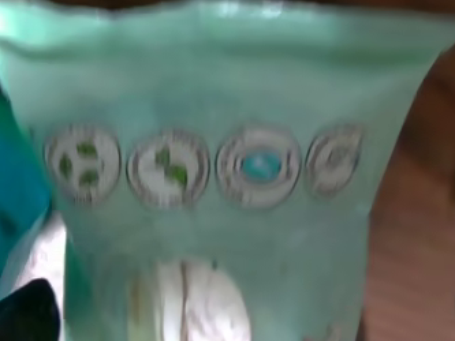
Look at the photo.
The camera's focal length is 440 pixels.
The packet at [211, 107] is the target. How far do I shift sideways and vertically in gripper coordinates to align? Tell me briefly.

You'd move 0.006 m left and 0.044 m up.

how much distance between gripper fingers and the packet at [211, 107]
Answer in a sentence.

From the end effector fingertips to the packet at [211, 107] it is 0.045 m.

